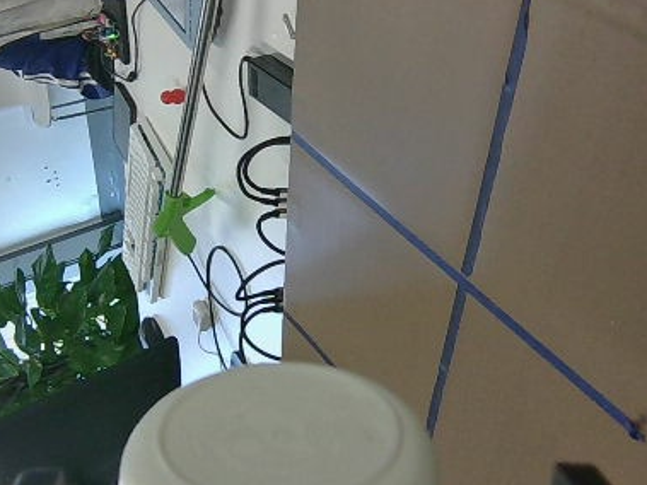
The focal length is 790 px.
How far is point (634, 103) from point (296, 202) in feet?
1.343

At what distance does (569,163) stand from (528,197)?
0.144ft

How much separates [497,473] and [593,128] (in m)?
0.325

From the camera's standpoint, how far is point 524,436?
0.622m

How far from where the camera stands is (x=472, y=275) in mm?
607

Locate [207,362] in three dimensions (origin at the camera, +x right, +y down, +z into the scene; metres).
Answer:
(-0.211, 0.219, 1.444)

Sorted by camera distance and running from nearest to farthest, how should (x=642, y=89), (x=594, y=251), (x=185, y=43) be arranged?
(x=642, y=89) < (x=594, y=251) < (x=185, y=43)

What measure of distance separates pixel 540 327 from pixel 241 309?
71.1 cm

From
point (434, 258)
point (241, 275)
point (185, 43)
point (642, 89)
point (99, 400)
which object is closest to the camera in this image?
point (642, 89)

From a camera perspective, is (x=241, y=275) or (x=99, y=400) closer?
(x=99, y=400)

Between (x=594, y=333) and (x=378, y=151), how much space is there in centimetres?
22.2

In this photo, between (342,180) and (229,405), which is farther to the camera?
(342,180)

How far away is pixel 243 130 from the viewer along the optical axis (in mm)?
1005

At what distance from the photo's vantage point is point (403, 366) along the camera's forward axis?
2.416 ft

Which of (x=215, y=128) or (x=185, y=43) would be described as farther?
(x=215, y=128)

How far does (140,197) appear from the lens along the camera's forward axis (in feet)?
4.504

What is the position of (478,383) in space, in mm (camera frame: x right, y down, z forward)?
(121, 111, 649)

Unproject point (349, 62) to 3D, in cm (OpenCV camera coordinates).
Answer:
(2.1, -14.5, 63.9)

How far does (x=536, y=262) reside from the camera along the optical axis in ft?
1.785

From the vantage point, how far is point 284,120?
2.825 ft

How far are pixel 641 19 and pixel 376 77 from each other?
0.232 meters

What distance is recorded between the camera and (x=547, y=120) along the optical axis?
1.617 ft

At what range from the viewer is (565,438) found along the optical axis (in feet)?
1.914
